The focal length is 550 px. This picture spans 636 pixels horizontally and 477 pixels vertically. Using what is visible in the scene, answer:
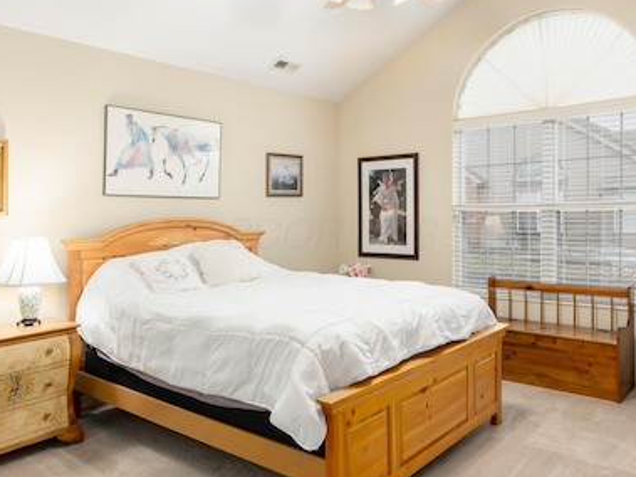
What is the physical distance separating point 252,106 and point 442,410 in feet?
11.0

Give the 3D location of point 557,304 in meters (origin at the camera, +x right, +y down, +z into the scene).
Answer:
(2.07, 0.57, 4.68)

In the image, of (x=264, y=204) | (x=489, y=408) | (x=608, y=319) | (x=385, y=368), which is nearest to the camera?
(x=385, y=368)

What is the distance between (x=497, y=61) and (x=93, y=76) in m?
3.48

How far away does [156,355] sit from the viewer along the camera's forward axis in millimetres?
3051

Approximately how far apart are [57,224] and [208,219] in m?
1.30

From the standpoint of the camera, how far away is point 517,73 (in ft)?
16.1

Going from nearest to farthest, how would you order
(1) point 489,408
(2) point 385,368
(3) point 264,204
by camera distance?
(2) point 385,368 < (1) point 489,408 < (3) point 264,204

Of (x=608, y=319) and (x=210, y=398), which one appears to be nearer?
(x=210, y=398)

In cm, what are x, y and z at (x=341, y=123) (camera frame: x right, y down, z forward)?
(27, -129, 612)

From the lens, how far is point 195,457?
3.19 m

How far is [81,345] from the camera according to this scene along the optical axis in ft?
11.4

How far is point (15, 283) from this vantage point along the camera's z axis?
325 centimetres

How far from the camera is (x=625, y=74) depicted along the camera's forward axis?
4.35 m

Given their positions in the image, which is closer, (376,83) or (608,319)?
(608,319)

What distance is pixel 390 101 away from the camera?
5.70m

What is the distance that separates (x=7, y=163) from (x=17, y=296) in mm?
868

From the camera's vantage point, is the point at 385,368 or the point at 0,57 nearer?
the point at 385,368

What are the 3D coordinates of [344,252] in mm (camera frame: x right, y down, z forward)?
(308, 157, 6133)

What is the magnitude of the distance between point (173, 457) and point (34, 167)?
83.4 inches

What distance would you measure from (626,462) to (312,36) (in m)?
3.91

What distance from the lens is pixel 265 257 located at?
213 inches

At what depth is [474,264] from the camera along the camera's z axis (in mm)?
5280
